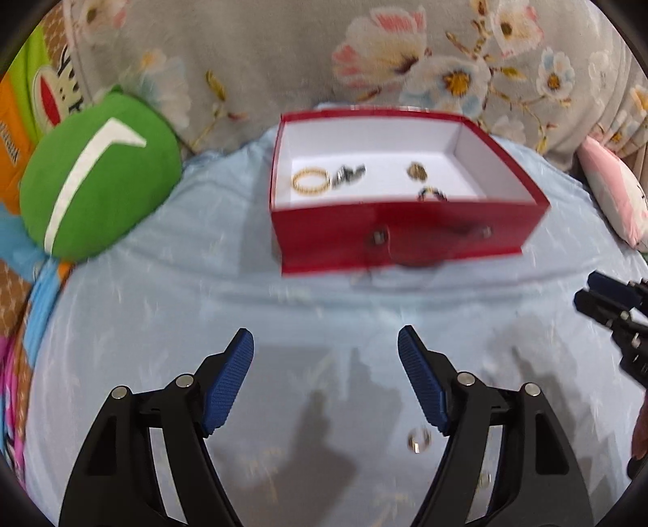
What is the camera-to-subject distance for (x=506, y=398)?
6.2cm

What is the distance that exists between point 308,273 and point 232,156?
29.5 cm

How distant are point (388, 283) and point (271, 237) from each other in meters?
0.151

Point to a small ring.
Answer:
[419, 440]

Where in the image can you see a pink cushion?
(615, 194)

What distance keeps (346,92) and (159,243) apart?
418 millimetres

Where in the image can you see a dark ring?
(431, 193)

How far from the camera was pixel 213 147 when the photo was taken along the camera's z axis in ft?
1.474

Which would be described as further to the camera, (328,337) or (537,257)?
(537,257)

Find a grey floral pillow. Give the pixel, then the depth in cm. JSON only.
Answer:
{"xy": [364, 53], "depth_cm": 31.9}

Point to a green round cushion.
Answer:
(96, 178)

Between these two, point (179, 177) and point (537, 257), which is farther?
point (179, 177)

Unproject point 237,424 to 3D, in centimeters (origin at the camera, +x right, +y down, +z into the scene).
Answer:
(-6.9, 12.9, 16.1)

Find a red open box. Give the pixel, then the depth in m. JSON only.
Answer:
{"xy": [405, 239], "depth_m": 0.235}

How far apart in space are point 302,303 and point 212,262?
12.9cm

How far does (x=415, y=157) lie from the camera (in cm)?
40.1

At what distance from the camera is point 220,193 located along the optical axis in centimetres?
35.9

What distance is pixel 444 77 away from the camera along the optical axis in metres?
0.352

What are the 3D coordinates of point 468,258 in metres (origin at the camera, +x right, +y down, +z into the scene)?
(0.178, -0.006, 0.269)

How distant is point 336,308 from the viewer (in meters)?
0.228

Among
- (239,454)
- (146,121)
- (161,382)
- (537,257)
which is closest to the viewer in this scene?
(239,454)

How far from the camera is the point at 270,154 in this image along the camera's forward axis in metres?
0.400

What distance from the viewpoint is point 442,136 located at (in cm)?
37.4
